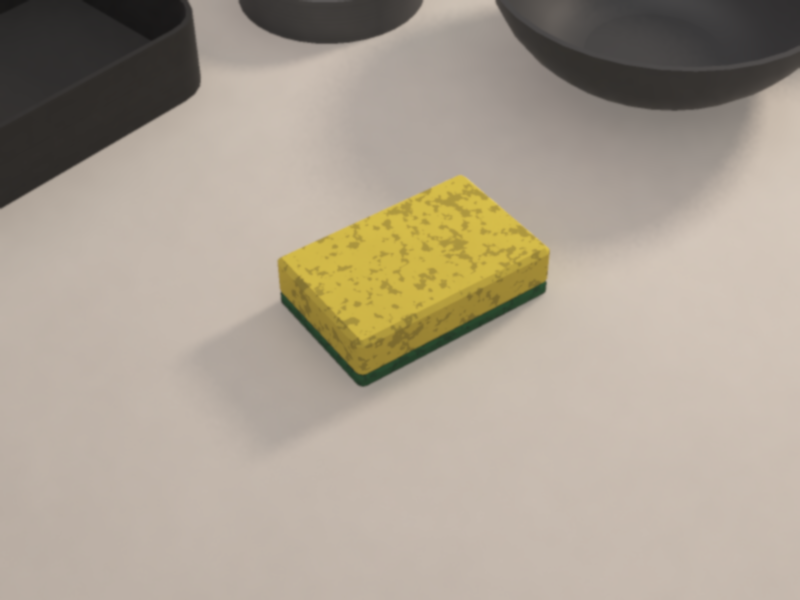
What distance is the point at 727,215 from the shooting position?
0.58m

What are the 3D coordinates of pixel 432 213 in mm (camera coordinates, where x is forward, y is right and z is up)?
(550, 13, 35)

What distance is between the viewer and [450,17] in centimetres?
69.6

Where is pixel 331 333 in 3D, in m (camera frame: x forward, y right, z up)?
(0.515, -0.026, -0.013)

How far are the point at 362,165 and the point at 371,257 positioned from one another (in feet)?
0.30

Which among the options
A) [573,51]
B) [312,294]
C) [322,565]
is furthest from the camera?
[573,51]

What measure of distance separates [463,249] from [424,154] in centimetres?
9.5

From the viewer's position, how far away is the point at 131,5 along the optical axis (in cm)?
67.2

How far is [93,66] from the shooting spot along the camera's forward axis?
26.03 inches

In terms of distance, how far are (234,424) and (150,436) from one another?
1.21 inches

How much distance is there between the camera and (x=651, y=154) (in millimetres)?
615

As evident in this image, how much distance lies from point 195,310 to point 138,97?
0.13 meters

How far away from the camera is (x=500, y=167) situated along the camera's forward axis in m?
0.61

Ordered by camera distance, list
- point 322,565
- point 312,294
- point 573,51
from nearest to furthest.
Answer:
point 322,565, point 312,294, point 573,51

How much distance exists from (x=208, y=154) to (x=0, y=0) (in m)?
0.16

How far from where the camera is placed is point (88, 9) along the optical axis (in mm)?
697

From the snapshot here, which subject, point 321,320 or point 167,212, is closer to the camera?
point 321,320

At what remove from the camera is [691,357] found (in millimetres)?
526

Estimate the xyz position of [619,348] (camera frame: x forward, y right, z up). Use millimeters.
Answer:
(529, 85, -19)

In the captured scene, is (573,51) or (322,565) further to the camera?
(573,51)

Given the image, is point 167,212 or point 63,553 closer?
point 63,553

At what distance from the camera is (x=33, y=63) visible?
0.66 m

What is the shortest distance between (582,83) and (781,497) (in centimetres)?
21.6
